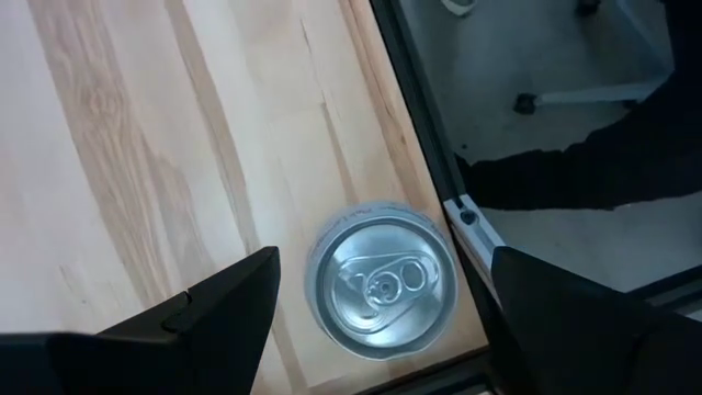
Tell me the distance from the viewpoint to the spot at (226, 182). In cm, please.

around 24.2 centimetres

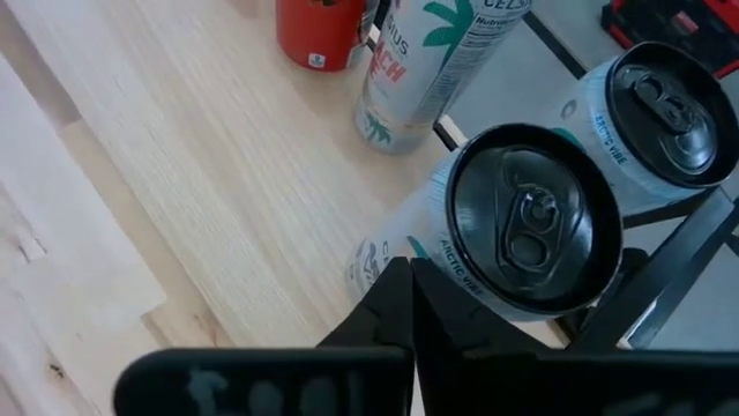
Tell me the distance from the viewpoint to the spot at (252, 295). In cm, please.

around 22.2 centimetres

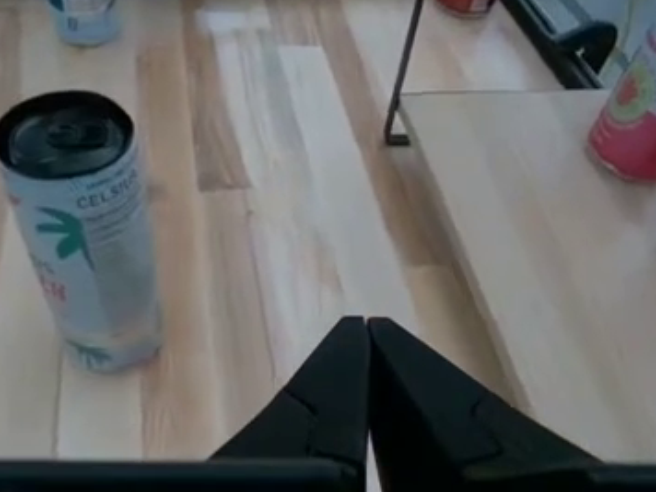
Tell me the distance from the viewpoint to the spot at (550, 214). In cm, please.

around 40.5 centimetres

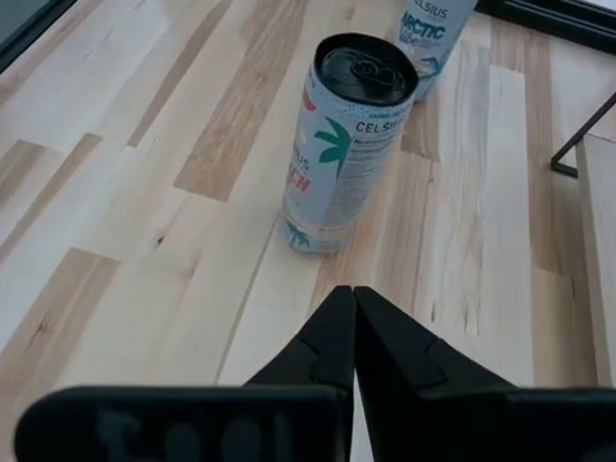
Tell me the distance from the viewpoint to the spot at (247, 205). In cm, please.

around 34.3 centimetres

